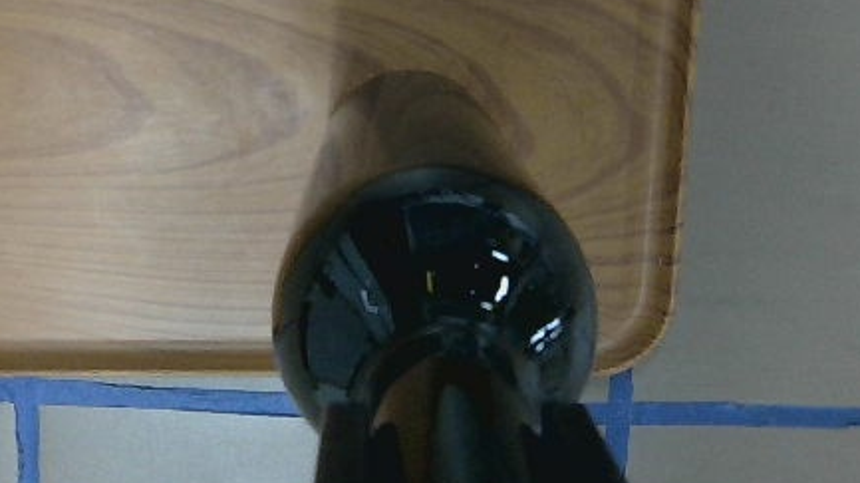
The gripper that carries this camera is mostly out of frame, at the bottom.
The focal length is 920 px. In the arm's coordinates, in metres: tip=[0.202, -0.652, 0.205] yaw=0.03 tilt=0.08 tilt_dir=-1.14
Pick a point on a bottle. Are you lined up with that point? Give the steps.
Bottle: pixel (439, 297)
Where the gripper would land: (401, 186)
Error right in the image ≈ -0.001 m
Error up in the image ≈ 0.022 m (measured parallel to the ground, though from here the point appears below the landing spot)
Image right, in the arm's axes = (cos(yaw), sin(yaw)) = (cos(0.03), sin(0.03)) = (1.000, 0.030)
Image up, in the arm's axes = (-sin(yaw), cos(yaw)) = (-0.030, 1.000)
Move = error right * image right + error up * image up = -0.001 * (1.000, 0.030) + 0.022 * (-0.030, 1.000) = (-0.002, 0.022) m
Goal = tip + move = (0.202, -0.652) + (-0.002, 0.022) = (0.200, -0.630) m
Length of the move = sqrt((-0.002)^2 + 0.022^2) = 0.022 m
Lined up (within 0.02 m)? 0.022 >= 0.02, so no
